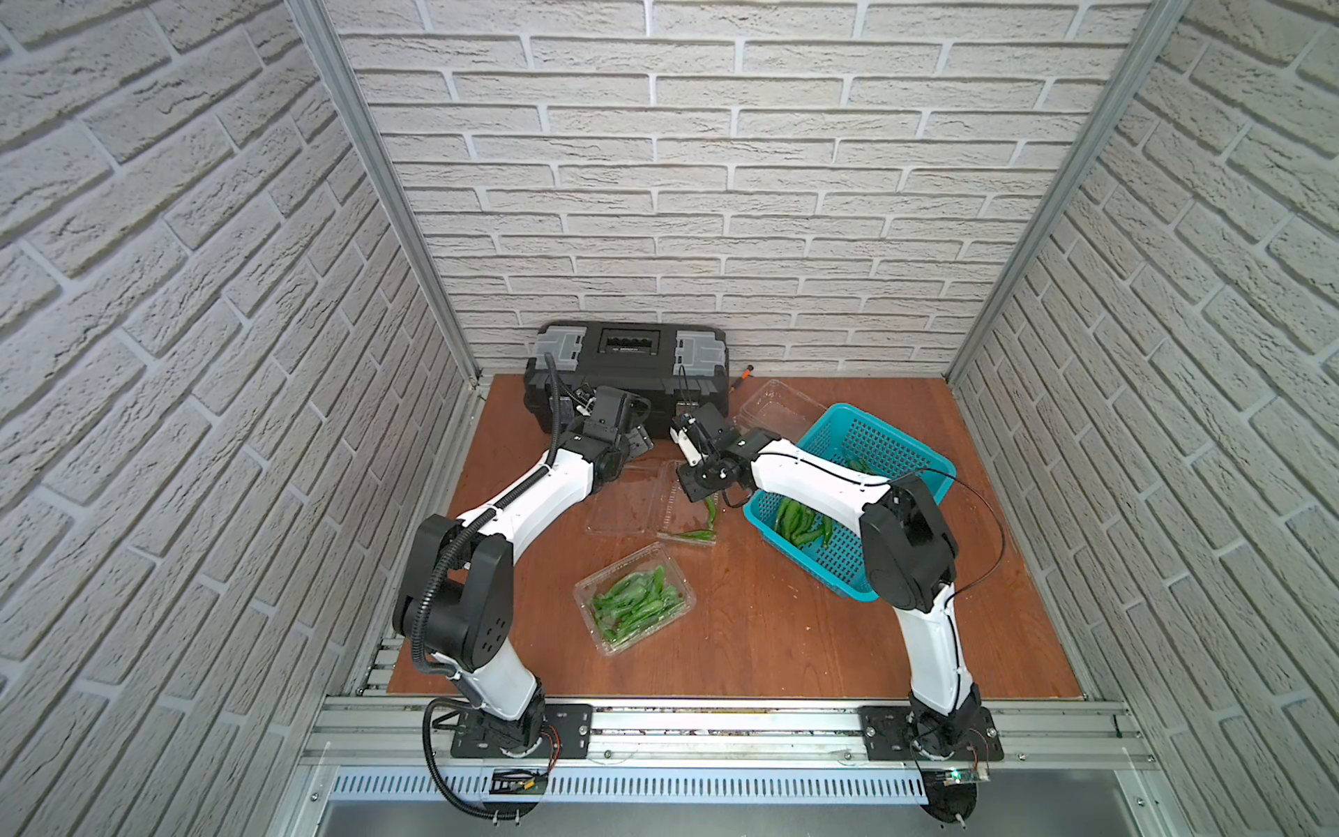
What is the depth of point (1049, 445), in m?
0.940
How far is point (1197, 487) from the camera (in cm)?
66.5
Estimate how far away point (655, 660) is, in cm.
82.4
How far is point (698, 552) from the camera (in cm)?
94.6
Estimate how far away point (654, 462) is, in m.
1.020
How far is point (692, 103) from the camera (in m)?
0.809
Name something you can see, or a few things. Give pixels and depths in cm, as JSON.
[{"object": "aluminium front rail", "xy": [633, 734], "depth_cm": 76.6}]
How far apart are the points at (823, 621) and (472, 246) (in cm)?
97.6
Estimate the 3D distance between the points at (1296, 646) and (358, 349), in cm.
130.6
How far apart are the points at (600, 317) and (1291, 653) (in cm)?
116.5
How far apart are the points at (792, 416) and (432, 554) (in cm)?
85.6
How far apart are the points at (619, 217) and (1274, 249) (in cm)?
91.3
